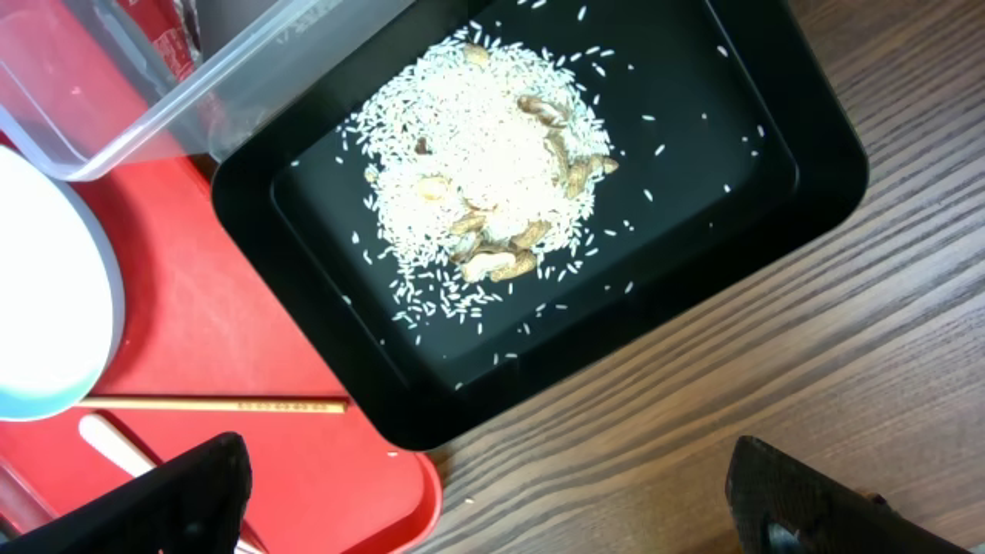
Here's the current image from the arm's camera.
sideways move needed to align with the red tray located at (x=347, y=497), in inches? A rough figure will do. 4 left
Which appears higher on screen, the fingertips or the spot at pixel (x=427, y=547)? the fingertips
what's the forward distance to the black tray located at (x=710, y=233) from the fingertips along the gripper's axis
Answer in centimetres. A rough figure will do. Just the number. 18
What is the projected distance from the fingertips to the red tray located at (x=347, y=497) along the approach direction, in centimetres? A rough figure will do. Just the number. 17
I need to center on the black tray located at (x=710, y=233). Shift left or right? right
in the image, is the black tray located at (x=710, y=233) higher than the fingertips yes
